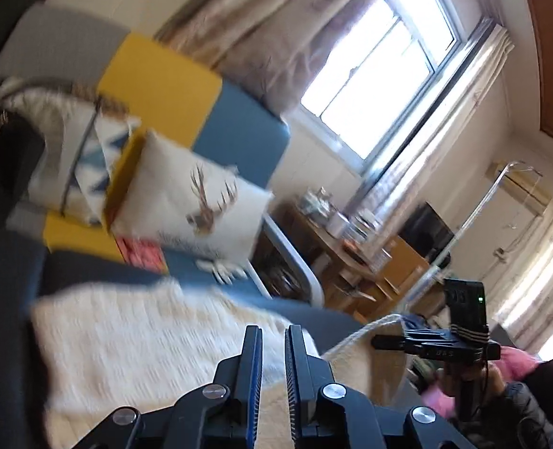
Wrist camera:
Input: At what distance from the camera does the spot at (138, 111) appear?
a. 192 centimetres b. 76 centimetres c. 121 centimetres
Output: b.
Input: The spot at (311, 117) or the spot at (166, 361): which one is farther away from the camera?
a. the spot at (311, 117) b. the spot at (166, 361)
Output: a.
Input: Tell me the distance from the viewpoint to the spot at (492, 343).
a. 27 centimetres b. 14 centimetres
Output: a.
